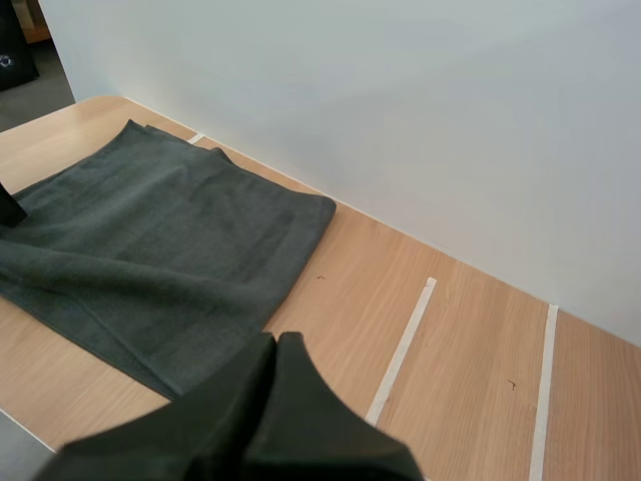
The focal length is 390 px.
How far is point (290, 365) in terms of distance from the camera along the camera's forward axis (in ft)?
0.304

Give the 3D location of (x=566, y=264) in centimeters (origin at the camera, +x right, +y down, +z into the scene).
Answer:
(30.7, 2.5, 48.6)

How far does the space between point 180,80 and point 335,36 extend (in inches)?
11.40

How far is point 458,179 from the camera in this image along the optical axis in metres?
0.486

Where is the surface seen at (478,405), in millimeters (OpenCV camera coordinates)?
(167, 173, 415)

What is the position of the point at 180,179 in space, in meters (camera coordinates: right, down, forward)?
(-0.210, -0.095, 0.572)

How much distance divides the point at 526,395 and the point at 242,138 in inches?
20.82

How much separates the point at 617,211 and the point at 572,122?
0.116m

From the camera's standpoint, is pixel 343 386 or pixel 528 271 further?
pixel 528 271

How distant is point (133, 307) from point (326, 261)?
0.776 feet

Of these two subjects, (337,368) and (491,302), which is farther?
(491,302)

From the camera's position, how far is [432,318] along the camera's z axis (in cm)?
48.4

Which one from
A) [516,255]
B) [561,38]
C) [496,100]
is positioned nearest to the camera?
[561,38]

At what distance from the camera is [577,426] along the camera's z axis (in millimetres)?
417

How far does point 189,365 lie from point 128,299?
0.352ft

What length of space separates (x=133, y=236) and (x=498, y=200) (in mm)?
457

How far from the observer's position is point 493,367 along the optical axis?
0.450 metres

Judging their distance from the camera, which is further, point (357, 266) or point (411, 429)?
point (357, 266)

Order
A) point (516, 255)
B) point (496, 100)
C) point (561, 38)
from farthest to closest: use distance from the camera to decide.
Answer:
1. point (516, 255)
2. point (496, 100)
3. point (561, 38)

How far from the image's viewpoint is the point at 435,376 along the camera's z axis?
430 millimetres

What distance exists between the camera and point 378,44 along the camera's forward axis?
43.1cm

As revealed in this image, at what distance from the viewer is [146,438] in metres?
0.054

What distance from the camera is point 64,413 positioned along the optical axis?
34.1 cm
